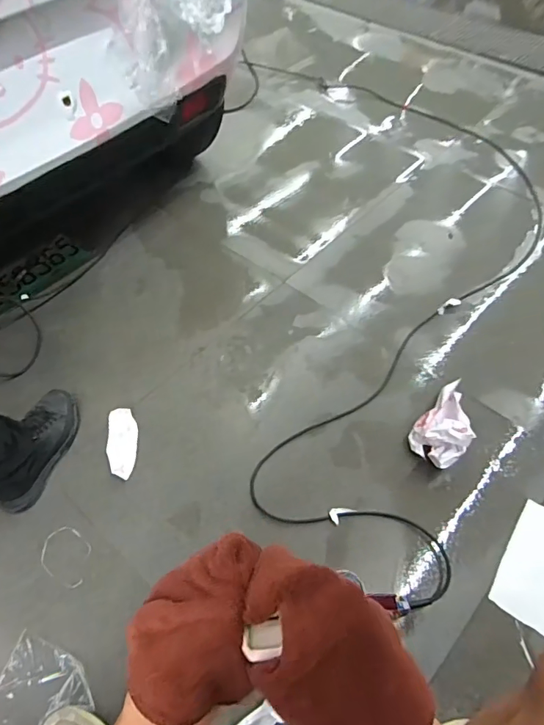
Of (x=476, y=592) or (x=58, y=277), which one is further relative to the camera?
(x=58, y=277)

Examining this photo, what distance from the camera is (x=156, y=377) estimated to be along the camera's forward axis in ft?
3.496

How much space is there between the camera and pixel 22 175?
0.870 m

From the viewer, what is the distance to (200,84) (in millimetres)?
1139

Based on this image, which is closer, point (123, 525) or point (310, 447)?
point (123, 525)

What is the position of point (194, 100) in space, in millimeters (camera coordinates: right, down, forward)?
(-205, -648, 1219)

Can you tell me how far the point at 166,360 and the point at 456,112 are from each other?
1513mm

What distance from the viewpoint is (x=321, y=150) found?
5.704 feet

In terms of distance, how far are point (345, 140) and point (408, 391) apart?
108.7 cm

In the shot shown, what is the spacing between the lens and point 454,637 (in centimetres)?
76.1

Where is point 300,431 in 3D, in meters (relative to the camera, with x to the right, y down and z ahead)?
(0.060, 0.159, 1.009)

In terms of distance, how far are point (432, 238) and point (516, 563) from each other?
0.903 meters

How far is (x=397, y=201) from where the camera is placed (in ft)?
4.850

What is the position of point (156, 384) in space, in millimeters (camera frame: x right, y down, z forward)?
(-278, 58, 1052)

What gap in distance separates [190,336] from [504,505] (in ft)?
2.605

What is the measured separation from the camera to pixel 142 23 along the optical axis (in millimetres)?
911

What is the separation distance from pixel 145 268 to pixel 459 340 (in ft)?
2.801

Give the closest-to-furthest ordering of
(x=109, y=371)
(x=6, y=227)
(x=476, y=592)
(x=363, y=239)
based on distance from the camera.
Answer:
(x=476, y=592)
(x=109, y=371)
(x=6, y=227)
(x=363, y=239)

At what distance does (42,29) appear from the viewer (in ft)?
2.733

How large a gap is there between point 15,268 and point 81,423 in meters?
0.558

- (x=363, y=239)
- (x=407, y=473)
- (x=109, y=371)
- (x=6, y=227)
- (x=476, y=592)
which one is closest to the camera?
(x=476, y=592)

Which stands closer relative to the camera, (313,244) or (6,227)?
(6,227)

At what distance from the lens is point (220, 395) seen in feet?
3.441
